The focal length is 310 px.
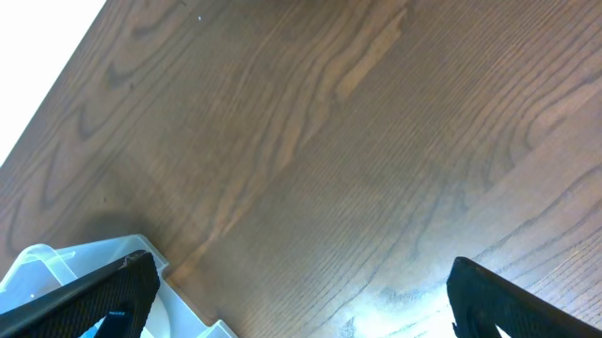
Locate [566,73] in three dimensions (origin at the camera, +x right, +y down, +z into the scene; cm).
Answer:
(26.1, -9.2, 29.4)

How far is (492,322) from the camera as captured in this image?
76 mm

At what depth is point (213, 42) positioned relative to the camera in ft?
1.277

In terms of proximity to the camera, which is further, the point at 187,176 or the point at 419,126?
the point at 187,176

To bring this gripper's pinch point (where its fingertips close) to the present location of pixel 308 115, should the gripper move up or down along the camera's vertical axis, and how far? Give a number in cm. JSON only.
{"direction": "up", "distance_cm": 9.6}

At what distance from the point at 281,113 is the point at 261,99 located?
0.032m

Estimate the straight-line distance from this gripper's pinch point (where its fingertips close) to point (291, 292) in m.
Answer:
0.305

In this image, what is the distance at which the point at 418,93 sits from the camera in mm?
329

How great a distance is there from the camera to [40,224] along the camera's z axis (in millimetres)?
479

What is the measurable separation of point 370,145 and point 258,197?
150 millimetres

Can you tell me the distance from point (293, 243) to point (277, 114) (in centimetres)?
15.9

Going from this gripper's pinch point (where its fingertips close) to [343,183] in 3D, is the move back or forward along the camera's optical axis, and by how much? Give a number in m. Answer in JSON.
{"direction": "forward", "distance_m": 0.259}

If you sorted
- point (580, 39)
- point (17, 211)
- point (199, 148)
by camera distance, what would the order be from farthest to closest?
point (17, 211) → point (199, 148) → point (580, 39)

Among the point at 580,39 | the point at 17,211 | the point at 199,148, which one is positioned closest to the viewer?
the point at 580,39

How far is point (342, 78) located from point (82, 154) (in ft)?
1.299

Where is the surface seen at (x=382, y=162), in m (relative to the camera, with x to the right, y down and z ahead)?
(0.094, -0.005, 0.342)

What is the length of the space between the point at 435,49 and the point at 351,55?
0.089 meters

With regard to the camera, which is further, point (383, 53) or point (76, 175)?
point (76, 175)

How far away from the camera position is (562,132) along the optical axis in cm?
29.7

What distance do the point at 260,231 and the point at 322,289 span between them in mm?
103

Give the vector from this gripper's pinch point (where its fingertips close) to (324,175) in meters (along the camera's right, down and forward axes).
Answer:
(0.032, -0.026, 0.264)

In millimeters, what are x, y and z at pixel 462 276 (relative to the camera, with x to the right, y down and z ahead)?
(47, 31, 86)

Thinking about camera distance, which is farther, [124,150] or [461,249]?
[124,150]

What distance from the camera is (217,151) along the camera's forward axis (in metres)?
0.394

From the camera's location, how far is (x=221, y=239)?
1.304 ft

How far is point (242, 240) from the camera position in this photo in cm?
39.0

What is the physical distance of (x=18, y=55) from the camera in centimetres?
44.1
